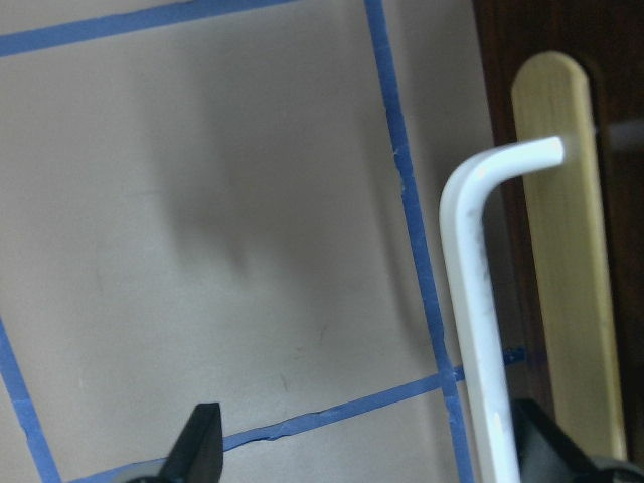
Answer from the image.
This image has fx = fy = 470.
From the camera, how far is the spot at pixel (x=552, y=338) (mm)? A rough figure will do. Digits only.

192

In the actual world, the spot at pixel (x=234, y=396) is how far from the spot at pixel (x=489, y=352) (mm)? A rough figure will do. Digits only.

167

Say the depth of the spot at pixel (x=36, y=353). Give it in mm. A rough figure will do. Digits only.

256

